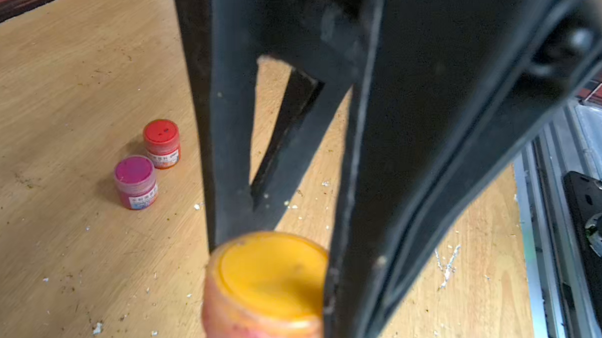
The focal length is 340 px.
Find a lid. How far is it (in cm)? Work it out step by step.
Pixel: (134, 169)
Edge pixels: (115, 169), (152, 169)
Apparent size = 152 - 115 = 37 px
True size ≈ 3.1 cm
Depth = focal length · true size / apparent size = 340 · 3.1 / 37 = 28.5 cm
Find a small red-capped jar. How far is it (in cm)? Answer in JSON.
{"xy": [161, 132], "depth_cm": 31.7}
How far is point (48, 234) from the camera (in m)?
0.271
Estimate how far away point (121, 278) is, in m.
0.257
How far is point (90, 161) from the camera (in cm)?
32.5
